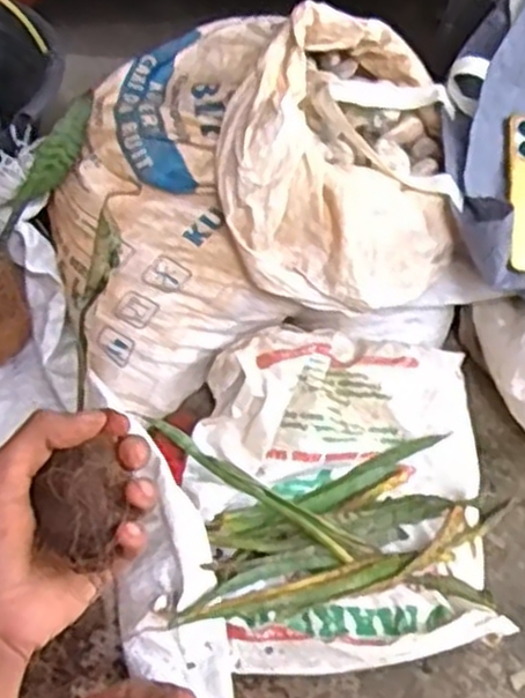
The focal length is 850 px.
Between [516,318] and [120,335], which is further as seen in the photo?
[516,318]

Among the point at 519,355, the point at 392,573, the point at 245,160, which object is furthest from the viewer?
the point at 519,355

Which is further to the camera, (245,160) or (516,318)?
(516,318)

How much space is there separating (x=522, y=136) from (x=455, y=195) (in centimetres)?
13.9

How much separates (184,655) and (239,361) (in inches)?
10.03

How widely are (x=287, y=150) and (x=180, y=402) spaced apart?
0.28 metres

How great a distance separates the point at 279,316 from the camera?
82.3 cm

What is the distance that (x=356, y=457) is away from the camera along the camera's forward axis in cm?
84.7

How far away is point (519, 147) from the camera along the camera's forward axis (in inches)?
34.58

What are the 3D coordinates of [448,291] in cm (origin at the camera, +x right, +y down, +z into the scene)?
(18.9, -6.0, 88.9)

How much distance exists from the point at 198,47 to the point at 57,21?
45.2cm

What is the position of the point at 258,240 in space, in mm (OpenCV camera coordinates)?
(-4, -93, 729)

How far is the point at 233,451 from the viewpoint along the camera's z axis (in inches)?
31.80

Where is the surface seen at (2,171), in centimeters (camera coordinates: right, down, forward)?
(-23.5, -16.1, 74.9)

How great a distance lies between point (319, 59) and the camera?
0.88 m

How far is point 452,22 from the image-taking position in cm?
95.4

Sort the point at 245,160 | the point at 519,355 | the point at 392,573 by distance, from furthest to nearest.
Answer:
the point at 519,355 > the point at 392,573 > the point at 245,160

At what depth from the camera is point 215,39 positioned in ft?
2.70

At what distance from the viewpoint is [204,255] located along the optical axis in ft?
2.55

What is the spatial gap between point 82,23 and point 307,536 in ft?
2.71

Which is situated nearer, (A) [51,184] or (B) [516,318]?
(A) [51,184]

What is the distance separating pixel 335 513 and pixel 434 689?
0.16 m

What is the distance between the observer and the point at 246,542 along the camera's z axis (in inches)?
30.78
